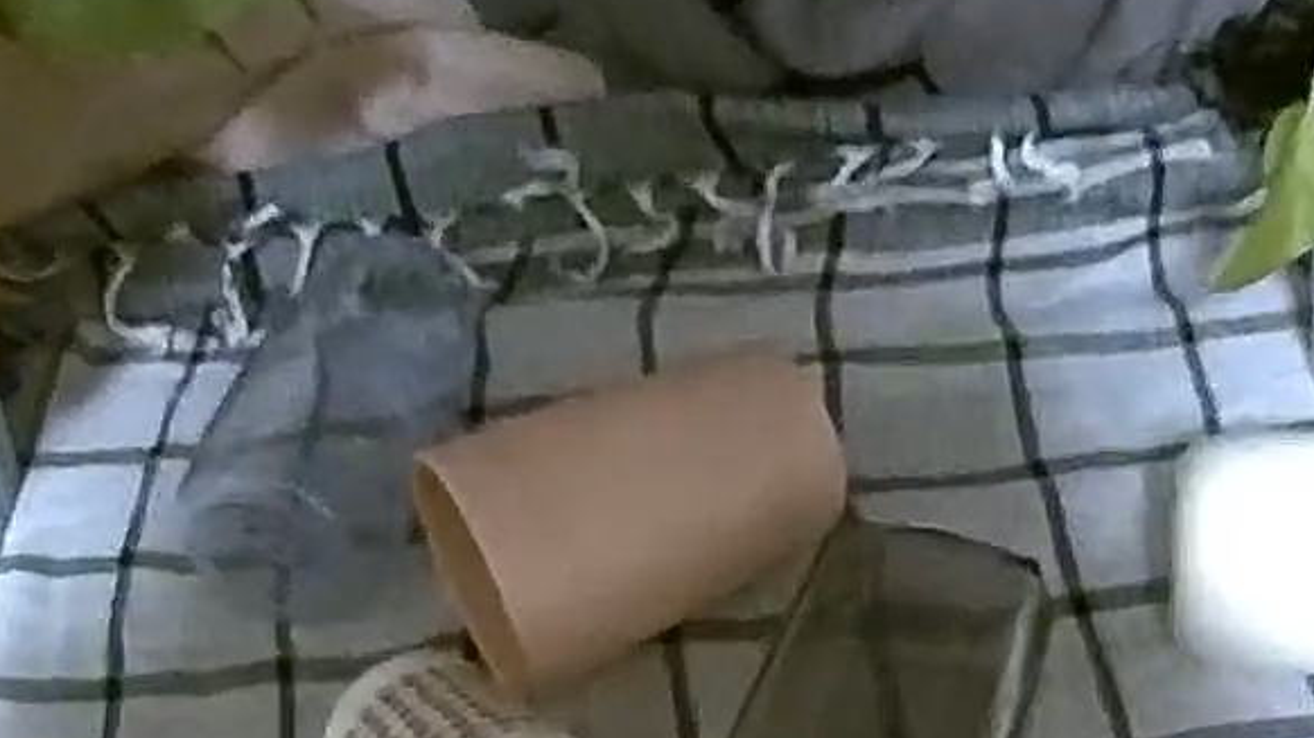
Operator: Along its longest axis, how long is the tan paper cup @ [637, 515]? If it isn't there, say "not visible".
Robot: 12.0 centimetres
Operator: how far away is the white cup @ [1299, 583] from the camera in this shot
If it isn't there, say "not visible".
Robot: 34.7 centimetres
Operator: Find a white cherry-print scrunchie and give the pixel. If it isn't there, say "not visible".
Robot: not visible
